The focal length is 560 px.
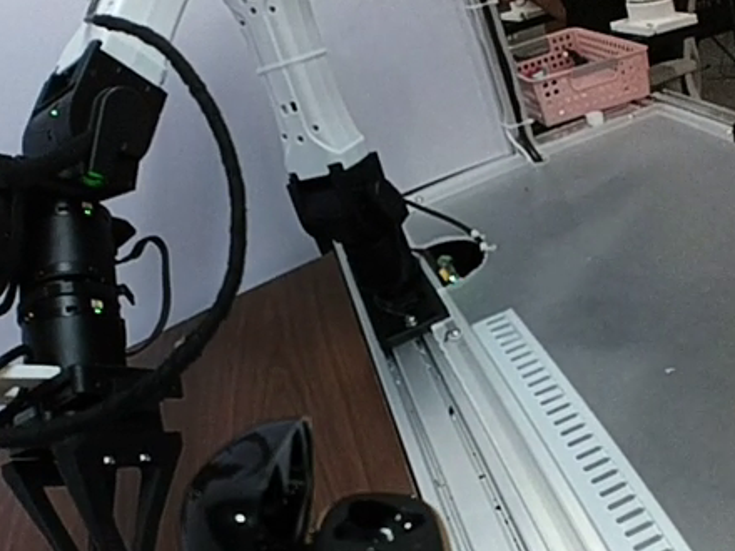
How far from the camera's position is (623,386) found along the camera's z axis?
357 millimetres

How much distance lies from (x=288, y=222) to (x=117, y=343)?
499 mm

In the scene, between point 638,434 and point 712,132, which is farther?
point 712,132

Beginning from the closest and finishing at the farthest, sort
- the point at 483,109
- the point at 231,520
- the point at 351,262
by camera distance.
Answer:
the point at 231,520, the point at 351,262, the point at 483,109

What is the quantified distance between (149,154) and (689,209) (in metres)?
0.62

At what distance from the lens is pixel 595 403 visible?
1.167ft

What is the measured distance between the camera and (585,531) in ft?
0.92

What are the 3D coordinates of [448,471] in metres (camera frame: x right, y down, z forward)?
(0.054, 0.130, 0.357)

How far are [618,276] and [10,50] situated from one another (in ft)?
2.42

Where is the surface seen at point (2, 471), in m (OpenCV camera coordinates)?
(-0.186, 0.095, 0.231)

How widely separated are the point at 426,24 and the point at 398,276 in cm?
35.0

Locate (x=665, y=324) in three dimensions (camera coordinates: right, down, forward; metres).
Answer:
(0.228, 0.034, 0.389)

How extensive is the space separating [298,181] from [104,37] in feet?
0.77

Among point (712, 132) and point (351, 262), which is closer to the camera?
point (351, 262)

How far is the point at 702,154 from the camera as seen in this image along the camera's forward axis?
1.907ft

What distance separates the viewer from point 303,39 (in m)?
0.44

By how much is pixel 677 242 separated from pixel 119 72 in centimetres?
46.6

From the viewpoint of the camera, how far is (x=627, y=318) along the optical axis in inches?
16.21

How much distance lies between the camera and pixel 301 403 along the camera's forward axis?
1.579 feet

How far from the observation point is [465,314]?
49.7 centimetres

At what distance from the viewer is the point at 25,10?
1.855ft

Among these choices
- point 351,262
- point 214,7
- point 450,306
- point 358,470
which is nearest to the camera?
point 358,470

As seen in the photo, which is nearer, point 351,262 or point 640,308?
point 640,308
